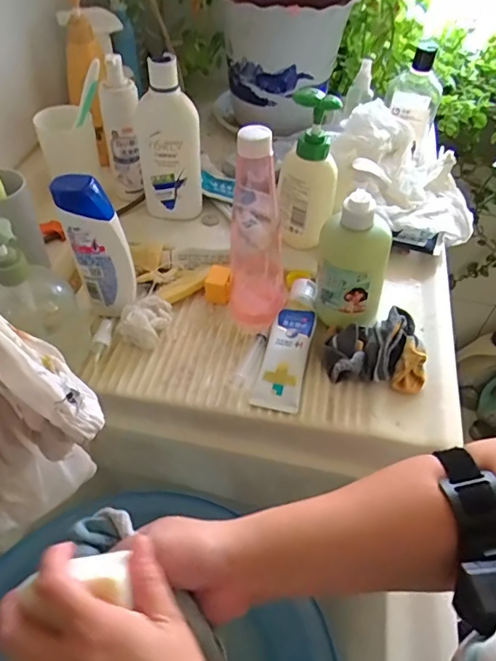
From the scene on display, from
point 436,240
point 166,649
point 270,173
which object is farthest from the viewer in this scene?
point 436,240

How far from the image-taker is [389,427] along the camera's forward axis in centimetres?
46.2

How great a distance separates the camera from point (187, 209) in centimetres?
65.1

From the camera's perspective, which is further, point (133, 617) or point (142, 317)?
point (142, 317)

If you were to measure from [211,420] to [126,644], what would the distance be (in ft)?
0.805

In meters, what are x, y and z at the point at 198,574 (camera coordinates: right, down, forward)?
(-0.032, 0.155, 0.307)

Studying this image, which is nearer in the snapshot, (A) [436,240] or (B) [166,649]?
(B) [166,649]

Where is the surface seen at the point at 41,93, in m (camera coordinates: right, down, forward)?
(-0.309, -0.356, 0.725)

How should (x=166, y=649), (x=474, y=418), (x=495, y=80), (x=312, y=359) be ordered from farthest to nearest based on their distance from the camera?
(x=474, y=418) > (x=495, y=80) > (x=312, y=359) > (x=166, y=649)

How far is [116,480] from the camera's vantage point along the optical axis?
590mm

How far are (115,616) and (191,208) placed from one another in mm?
503

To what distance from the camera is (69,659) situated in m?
0.253

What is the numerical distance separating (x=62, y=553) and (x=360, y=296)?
34.5 centimetres

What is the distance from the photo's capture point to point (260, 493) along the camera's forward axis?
0.545m

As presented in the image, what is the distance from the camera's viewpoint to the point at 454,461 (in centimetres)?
33.4

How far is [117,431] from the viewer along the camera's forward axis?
0.527 m

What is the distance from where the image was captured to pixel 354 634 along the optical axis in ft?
1.489

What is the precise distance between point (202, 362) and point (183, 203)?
0.240m

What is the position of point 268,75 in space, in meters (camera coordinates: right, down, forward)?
(0.032, -0.389, 0.737)

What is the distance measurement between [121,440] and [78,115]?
40.5cm

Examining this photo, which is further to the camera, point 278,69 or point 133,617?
point 278,69

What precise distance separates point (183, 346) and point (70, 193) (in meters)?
0.193

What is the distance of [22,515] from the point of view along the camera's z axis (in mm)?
366
